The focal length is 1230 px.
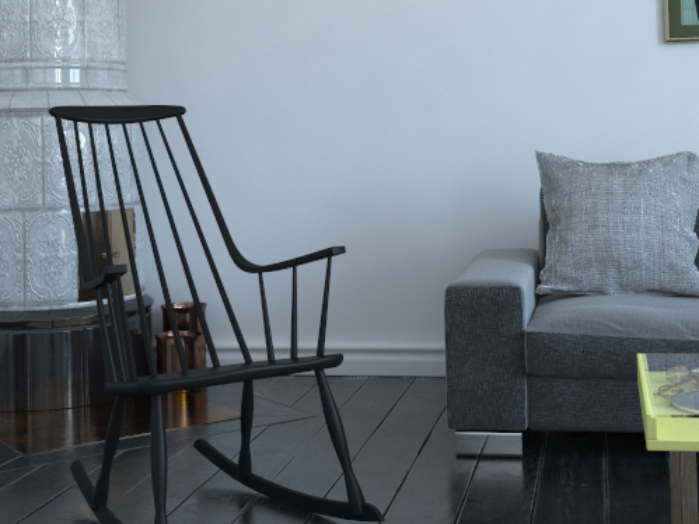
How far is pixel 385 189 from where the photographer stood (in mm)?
4662

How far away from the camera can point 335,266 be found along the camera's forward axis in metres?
4.73

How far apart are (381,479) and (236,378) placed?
737 millimetres

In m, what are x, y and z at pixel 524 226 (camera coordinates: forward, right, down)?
(4.57, 0.65, -0.13)

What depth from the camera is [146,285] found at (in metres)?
4.89

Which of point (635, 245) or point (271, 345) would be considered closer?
point (271, 345)

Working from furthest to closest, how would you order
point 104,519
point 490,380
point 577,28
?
1. point 577,28
2. point 490,380
3. point 104,519

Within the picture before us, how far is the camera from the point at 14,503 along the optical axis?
127 inches

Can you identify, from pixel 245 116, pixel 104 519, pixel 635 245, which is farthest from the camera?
pixel 245 116

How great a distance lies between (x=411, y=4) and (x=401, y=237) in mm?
877

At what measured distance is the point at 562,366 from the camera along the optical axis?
3411 mm

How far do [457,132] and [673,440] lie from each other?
250 centimetres

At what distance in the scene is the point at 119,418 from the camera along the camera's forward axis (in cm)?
299

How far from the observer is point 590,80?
4463mm

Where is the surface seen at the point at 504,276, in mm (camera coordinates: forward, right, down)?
(3574, 448, 40)

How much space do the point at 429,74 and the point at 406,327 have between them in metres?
0.95

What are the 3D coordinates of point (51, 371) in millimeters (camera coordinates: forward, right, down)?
(4282, -1008, 364)

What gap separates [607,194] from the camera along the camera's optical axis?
12.7 feet

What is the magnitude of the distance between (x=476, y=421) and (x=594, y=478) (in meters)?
0.38

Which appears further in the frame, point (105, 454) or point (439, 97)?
point (439, 97)

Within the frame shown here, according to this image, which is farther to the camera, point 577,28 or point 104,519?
point 577,28

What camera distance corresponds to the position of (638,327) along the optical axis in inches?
135

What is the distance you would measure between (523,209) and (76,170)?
1.62 m
